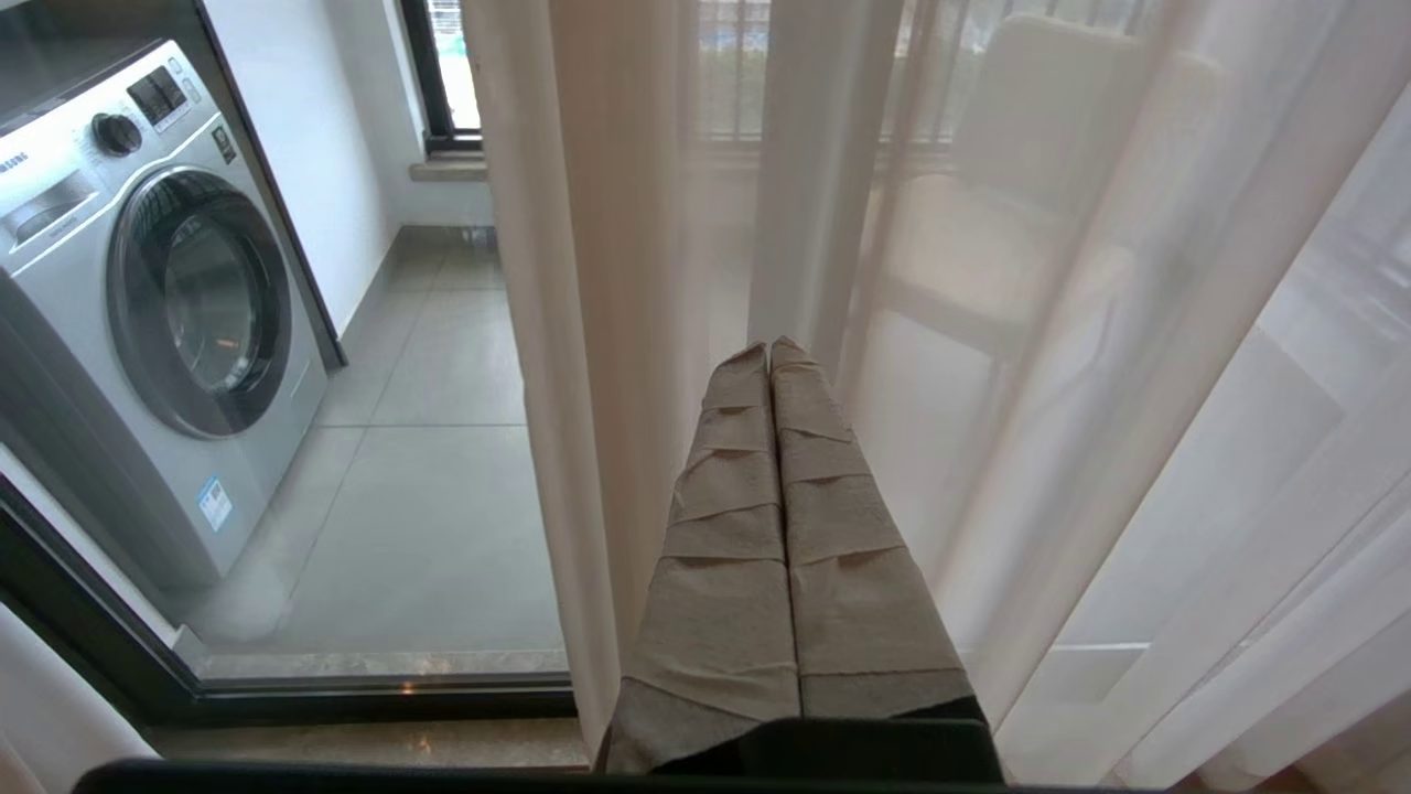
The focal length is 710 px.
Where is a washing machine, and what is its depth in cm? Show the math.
Location: (154, 307)
Opposite edges: (54, 84), (249, 536)
Size in pixels = √((249 - 54)² + (536 - 84)²) = 492 px
Real size ≈ 78.7 cm
Depth = focal length · real size / size in pixels = 710 · 78.7 / 492 = 113.6 cm
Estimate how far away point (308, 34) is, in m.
1.580
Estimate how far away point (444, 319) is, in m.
1.842
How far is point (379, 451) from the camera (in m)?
1.545
